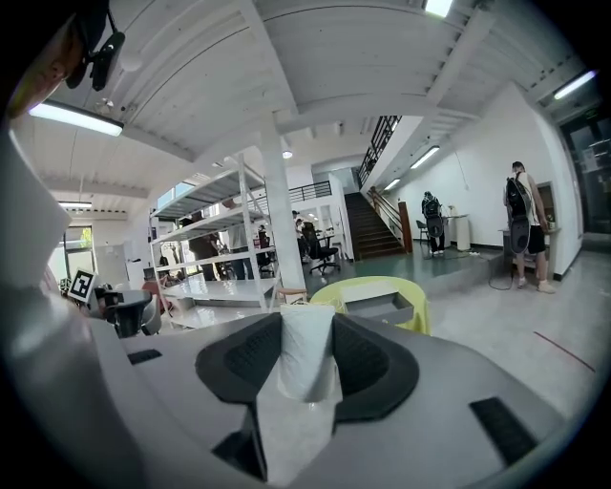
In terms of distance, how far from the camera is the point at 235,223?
185.6cm

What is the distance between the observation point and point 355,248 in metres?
3.438

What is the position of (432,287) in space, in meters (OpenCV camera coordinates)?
(1.683, 0.596, 1.533)

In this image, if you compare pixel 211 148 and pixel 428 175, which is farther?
pixel 428 175

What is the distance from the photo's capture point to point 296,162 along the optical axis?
7468 millimetres

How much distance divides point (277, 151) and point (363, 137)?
7.825 meters

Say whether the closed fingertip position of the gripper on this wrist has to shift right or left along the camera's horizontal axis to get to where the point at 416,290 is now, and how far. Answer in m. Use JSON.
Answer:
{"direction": "right", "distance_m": 0.573}

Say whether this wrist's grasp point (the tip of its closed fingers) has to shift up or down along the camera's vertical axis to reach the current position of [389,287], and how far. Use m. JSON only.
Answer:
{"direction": "down", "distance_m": 0.145}

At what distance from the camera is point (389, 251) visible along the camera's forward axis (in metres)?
3.385

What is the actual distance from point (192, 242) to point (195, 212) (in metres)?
0.542

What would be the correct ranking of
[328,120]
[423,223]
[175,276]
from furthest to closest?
[175,276] > [423,223] > [328,120]

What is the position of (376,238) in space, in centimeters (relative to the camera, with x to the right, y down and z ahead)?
(199.0, -15.3, 392.7)

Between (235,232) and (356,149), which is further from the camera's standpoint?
(356,149)

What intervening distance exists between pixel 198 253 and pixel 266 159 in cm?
202.6

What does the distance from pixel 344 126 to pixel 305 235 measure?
679.1 cm

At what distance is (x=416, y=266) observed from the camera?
2171mm

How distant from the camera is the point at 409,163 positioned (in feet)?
11.639

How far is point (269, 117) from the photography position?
1625 millimetres

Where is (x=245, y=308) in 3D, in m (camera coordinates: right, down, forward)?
(-0.988, 1.033, 2.100)

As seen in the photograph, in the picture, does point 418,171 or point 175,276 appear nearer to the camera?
point 418,171

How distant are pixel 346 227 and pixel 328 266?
1079mm

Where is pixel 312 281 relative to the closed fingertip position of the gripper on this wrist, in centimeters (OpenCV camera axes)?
(10.2, 64.5, 251.7)

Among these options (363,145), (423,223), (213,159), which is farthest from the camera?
(363,145)

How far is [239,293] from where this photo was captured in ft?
4.573

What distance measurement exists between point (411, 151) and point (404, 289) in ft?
13.163

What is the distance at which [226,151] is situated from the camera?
6.236 ft

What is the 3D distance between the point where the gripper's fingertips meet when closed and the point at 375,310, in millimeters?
586
